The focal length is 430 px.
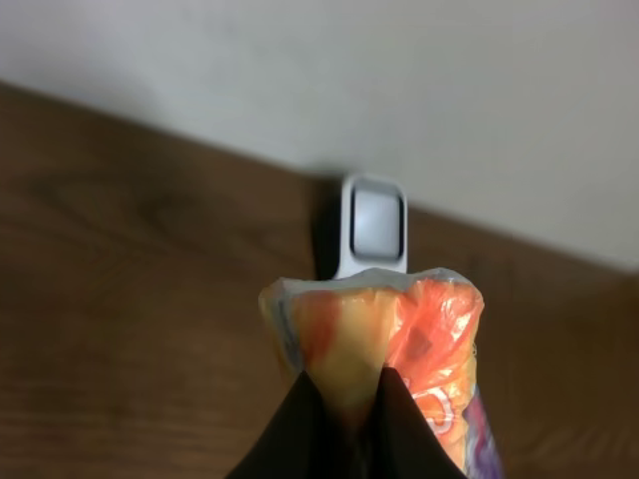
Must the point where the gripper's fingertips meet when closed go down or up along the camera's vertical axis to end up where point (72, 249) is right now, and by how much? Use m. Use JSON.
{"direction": "up", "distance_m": 0.025}

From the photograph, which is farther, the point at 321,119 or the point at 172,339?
the point at 321,119

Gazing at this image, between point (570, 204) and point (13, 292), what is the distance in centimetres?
70.1

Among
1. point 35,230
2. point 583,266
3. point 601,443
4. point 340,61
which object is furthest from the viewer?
point 583,266

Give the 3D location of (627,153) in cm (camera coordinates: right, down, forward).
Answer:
(40.7, -11.4, 54.3)

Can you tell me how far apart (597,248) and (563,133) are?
15.92 inches

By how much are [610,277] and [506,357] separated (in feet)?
1.414

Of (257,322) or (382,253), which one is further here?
(382,253)

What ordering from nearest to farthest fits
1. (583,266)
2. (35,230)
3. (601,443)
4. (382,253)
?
(35,230)
(382,253)
(601,443)
(583,266)

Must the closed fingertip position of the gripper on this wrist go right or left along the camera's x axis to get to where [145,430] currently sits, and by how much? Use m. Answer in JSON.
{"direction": "left", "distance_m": 0.140}

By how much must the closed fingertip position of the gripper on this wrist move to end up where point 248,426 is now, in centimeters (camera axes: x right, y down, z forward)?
(-6.7, 13.0, 28.7)

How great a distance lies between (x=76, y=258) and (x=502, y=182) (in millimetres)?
516

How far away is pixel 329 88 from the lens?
432 millimetres

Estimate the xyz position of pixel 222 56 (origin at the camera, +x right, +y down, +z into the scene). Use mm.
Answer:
(-87, -166, 396)

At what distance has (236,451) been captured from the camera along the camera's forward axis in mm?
369

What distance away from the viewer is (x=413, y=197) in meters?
0.613

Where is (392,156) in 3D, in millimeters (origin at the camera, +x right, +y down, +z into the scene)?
(90, -103, 529)

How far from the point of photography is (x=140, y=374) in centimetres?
35.9

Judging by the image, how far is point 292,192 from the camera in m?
0.521

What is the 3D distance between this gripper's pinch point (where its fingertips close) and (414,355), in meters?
0.018

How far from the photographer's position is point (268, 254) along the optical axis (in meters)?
0.468

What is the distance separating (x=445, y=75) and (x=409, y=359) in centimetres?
39.2

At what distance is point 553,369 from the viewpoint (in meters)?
0.621

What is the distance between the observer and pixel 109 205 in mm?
407

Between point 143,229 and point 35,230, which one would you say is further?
point 143,229

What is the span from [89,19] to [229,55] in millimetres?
112

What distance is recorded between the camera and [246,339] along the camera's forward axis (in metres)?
0.416
